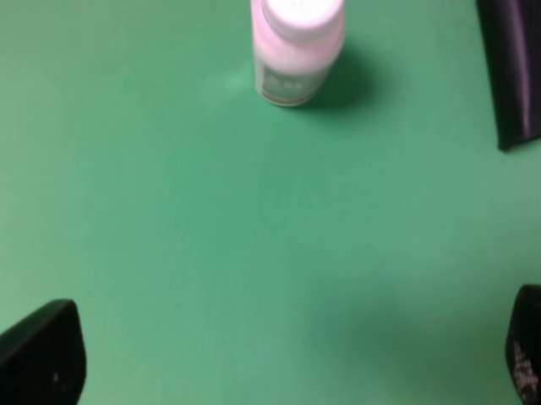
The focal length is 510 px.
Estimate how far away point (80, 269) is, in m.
0.393
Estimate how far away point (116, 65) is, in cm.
39.6
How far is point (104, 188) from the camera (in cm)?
39.4
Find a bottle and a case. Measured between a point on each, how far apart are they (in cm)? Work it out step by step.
Bottle: pixel (296, 51), depth ≈ 28.1 cm
Case: pixel (511, 71), depth ≈ 37.6 cm
Gap across the image ≈ 16.1 cm
Depth gap = 37.6 - 28.1 = 9.5 cm
Distance = √(gap across the image² + depth gap²) = √(16.1² + 9.5²) = 18.7 cm
